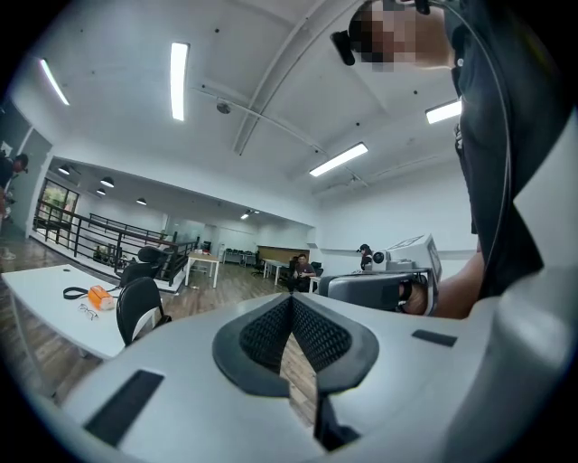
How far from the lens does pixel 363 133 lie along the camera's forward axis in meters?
1.974

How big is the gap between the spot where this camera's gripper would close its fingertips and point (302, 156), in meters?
3.317

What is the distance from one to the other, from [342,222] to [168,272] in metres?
4.417

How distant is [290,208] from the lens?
382.3 centimetres

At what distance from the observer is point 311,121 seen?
6.687 ft

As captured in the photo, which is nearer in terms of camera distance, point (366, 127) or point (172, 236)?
point (366, 127)

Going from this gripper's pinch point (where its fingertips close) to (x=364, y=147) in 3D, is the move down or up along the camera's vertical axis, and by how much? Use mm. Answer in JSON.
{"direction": "up", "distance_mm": 1218}

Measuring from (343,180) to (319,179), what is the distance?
667mm

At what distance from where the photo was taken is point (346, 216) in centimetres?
348.3

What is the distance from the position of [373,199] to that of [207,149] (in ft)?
13.522

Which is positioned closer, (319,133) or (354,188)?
(319,133)

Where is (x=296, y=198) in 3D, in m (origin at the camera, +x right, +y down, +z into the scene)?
(0.245, -0.830, 3.967)

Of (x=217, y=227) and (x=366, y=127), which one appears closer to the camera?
(x=366, y=127)

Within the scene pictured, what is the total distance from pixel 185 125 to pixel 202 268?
4.728m

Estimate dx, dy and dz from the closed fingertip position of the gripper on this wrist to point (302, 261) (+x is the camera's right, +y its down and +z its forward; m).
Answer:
(0.358, 0.835, 3.219)

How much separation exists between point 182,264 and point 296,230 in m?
4.010

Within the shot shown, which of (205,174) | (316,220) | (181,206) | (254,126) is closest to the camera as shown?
(254,126)

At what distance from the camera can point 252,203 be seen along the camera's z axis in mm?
3243

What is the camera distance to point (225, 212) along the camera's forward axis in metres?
6.077

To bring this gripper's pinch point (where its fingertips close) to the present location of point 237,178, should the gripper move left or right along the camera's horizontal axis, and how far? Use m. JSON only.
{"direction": "left", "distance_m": 1.249}

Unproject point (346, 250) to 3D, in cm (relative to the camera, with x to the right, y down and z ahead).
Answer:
(149.3, 61.0, 331.7)

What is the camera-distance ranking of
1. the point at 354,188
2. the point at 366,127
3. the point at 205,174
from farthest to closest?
the point at 354,188 → the point at 205,174 → the point at 366,127

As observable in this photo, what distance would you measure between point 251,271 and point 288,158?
5195 mm

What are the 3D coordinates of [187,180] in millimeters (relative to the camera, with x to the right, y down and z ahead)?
(-2170, -990, 2448)

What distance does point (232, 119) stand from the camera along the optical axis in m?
2.164

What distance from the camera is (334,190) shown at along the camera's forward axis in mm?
3711

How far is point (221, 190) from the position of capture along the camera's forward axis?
9.376 feet
